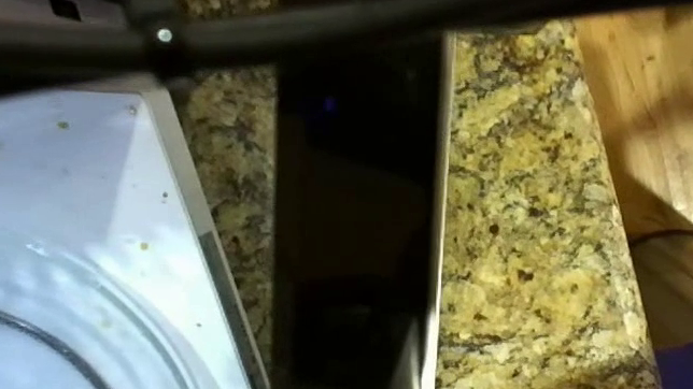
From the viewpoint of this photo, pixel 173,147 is 40.5 cm away.
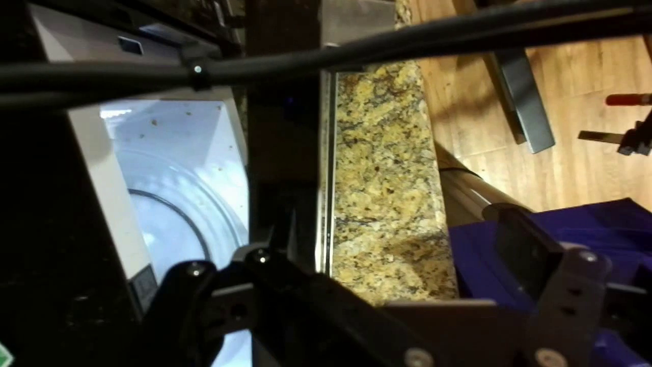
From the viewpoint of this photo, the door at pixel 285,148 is 15.1 cm away.
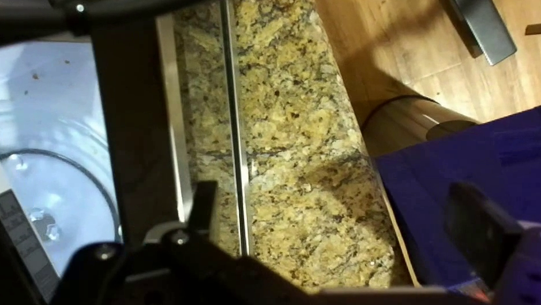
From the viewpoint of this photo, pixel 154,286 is 11.0 cm away.
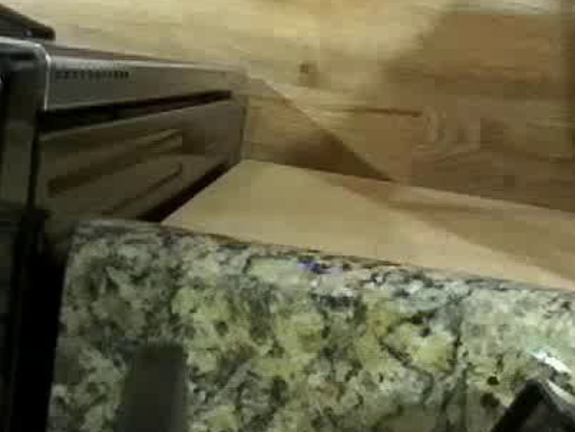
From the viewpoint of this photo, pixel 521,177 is 126.0 cm away.
